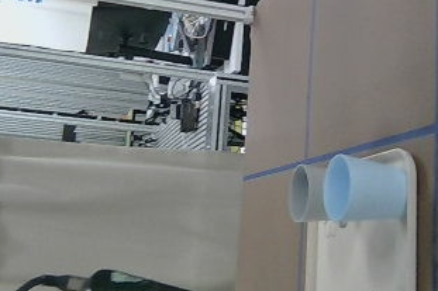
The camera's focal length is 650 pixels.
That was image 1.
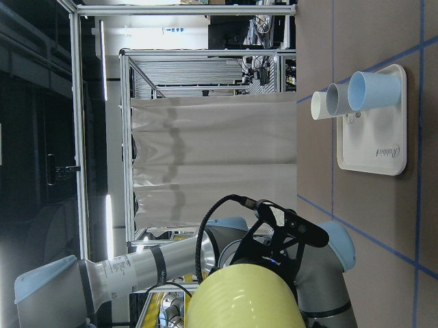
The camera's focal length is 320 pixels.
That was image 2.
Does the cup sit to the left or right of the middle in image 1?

right

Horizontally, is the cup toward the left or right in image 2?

right

